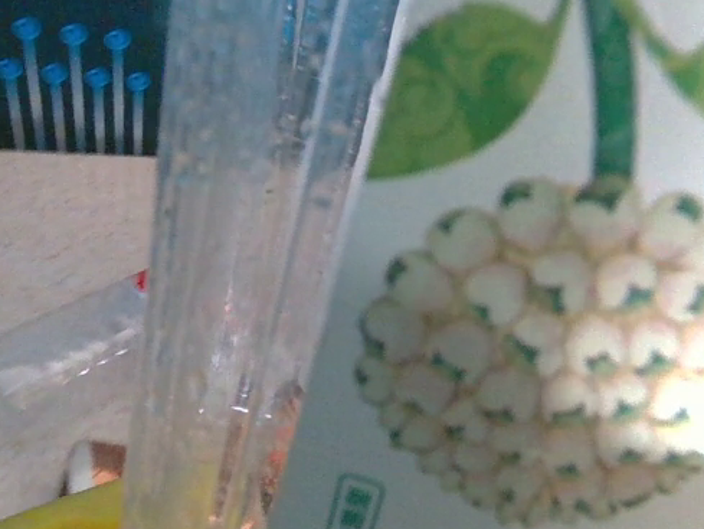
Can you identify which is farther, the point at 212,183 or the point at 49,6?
the point at 49,6

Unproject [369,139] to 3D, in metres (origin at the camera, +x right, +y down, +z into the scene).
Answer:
(0.002, -0.012, 0.053)

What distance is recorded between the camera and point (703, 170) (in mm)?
48

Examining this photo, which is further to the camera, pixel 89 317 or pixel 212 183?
pixel 89 317

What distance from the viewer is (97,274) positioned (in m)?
0.482

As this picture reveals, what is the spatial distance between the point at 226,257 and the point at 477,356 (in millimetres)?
29

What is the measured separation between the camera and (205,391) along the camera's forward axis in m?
0.062

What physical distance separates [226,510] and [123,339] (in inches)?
13.65

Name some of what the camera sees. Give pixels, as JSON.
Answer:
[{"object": "clear bottle", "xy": [527, 303]}]

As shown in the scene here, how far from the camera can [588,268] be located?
0.050 metres

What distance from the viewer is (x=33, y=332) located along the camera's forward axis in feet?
1.175

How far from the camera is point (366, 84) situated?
0.177 feet

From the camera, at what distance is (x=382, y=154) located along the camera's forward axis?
5.2 cm

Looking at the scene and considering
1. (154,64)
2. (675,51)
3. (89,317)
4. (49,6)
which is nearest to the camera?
(675,51)

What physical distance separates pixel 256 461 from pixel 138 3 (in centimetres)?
55.8

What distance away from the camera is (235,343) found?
0.201ft

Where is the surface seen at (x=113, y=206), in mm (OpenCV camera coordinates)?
(-231, -55, 549)
